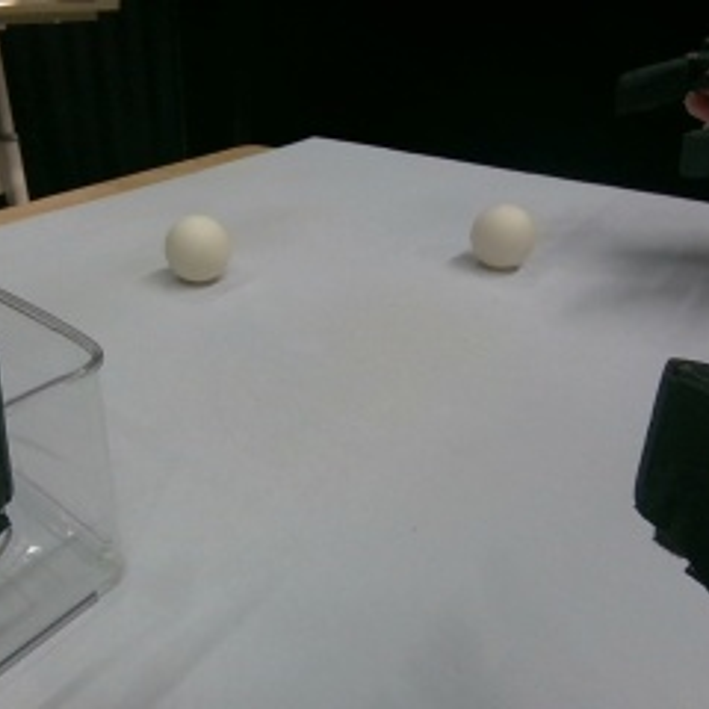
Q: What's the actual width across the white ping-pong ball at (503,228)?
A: 40 millimetres wide.
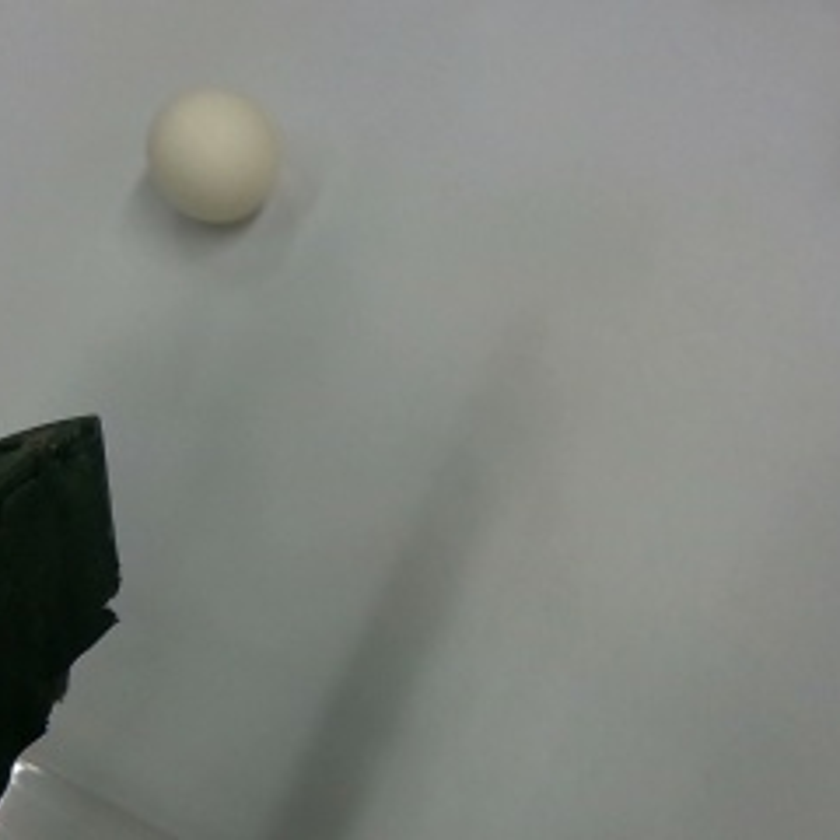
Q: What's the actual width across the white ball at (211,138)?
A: 38 millimetres wide.
